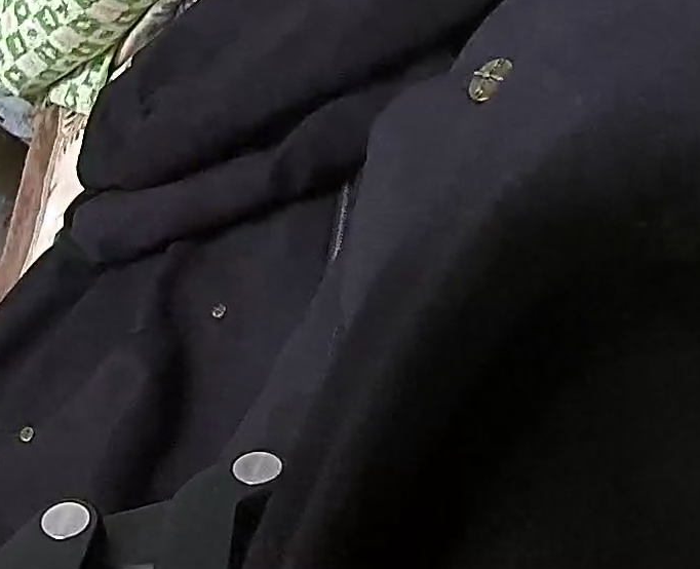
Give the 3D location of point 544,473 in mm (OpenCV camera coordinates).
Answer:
(20, 21, 64)

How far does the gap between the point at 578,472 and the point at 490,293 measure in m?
0.02

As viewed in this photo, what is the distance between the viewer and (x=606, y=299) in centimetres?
6.9

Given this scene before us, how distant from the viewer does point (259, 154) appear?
0.34 metres

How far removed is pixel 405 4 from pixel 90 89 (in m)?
0.69

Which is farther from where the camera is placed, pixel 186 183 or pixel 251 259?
pixel 186 183

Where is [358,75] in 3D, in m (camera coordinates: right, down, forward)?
(0.004, -0.104, 0.305)

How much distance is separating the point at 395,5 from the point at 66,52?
0.68 meters

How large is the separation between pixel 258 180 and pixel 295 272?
2.47 inches

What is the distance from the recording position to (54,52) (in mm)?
782

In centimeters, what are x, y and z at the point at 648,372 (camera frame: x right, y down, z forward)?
(3.3, 1.1, 6.5)

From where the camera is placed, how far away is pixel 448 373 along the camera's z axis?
0.07 metres

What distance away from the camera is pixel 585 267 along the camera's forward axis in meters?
0.07

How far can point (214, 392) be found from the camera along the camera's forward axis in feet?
0.94

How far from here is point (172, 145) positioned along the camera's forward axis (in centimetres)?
36.5

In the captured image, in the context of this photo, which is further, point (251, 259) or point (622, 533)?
point (251, 259)

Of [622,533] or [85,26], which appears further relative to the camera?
[85,26]

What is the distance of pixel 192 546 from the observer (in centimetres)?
7.0

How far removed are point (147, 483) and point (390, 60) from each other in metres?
0.24

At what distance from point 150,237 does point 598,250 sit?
35.9 cm

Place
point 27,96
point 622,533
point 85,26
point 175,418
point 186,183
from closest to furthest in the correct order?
point 622,533, point 175,418, point 186,183, point 85,26, point 27,96

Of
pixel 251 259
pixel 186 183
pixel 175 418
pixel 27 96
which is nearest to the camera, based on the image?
pixel 175 418

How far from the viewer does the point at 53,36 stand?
0.76 m
